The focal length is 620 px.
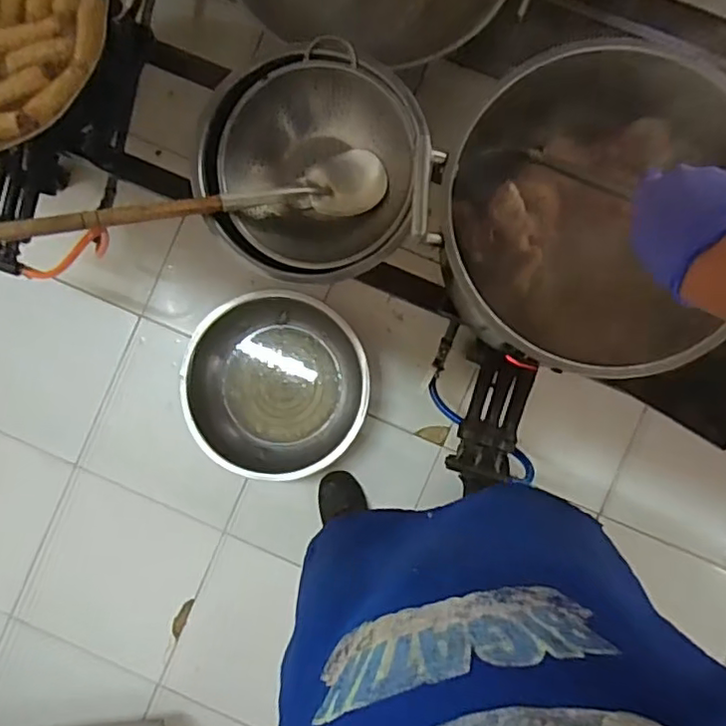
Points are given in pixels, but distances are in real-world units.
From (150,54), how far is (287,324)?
593 mm

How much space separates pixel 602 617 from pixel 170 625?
1.238 m

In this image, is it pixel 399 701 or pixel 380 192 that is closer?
pixel 399 701

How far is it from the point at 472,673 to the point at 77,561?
1.321 meters

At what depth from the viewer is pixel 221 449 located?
136.9cm

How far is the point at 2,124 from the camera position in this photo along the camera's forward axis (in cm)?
98.7

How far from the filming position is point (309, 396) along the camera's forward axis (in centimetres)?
142.9

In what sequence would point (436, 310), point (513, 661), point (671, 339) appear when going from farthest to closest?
point (436, 310)
point (671, 339)
point (513, 661)

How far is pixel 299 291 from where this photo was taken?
1385 mm

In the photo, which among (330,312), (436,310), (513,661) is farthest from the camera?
(330,312)

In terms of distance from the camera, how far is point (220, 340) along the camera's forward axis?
4.541ft

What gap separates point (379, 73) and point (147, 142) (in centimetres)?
64.3

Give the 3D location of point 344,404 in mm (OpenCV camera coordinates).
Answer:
(-43, 94, 1372)

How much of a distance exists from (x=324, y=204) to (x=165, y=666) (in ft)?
3.546

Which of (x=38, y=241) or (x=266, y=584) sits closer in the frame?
(x=38, y=241)

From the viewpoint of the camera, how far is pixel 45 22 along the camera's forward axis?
39.31 inches

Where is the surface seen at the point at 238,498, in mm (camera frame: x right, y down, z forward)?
(-286, 312, 1413)

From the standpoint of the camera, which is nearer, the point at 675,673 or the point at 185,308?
the point at 675,673

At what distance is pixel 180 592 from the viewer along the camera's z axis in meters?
1.419

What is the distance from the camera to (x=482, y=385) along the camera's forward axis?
1100 mm

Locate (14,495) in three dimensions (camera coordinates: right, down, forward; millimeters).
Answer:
(-811, 309, 1437)

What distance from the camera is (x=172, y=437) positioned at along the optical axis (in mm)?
1429

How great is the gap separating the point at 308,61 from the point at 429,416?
793 millimetres
